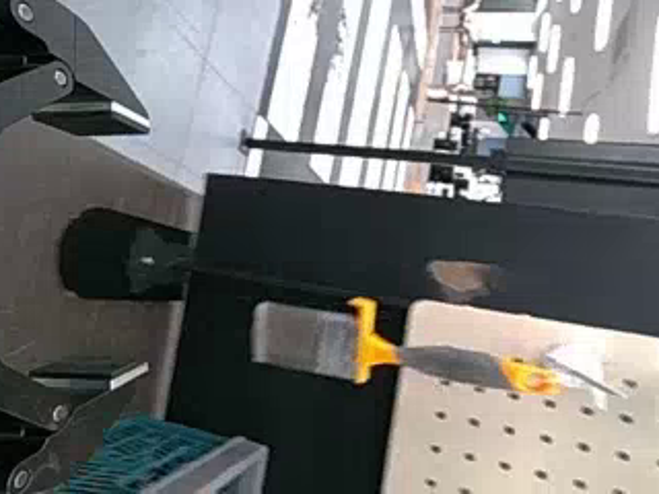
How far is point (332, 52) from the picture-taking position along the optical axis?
290.0cm

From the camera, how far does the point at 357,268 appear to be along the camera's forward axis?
0.460m

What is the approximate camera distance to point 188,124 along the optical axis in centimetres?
165.7

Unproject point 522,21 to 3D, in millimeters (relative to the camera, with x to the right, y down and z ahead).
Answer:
(2900, -3403, 6567)

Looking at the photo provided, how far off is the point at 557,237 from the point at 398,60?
463.9 centimetres

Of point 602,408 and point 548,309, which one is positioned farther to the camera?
point 548,309

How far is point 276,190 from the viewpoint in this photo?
0.502 m

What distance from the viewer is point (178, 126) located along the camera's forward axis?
5.283ft

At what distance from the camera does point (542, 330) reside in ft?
1.237

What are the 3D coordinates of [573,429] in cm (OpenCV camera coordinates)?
(20.2, 15.1, 36.1)

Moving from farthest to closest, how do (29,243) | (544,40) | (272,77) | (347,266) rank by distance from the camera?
(544,40)
(272,77)
(347,266)
(29,243)

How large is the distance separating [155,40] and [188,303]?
4.157 feet

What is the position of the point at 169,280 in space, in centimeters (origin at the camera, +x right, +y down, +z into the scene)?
(-17.2, 3.7, 48.5)

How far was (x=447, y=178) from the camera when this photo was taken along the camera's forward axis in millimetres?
7100

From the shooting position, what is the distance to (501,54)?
665.8 cm

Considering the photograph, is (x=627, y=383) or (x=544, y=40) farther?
(x=544, y=40)

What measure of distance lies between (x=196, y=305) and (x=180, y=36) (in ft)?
4.519

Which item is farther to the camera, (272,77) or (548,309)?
(272,77)

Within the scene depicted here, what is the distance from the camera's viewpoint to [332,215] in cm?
47.7

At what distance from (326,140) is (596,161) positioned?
1.696 metres

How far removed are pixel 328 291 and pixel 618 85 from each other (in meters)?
5.261

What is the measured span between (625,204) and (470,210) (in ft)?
5.658

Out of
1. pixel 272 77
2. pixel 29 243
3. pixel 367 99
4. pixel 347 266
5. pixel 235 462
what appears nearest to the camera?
pixel 29 243
